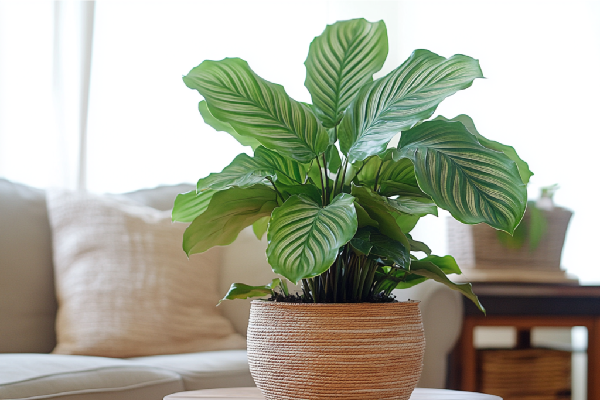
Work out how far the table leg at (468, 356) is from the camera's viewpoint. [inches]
76.0 in
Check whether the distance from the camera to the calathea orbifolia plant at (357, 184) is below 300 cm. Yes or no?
yes
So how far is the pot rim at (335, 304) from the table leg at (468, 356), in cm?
87.7 cm
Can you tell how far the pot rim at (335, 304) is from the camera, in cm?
115.8 cm
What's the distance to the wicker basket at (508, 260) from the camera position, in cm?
199.3 cm
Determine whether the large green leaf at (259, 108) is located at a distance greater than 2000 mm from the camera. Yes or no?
no
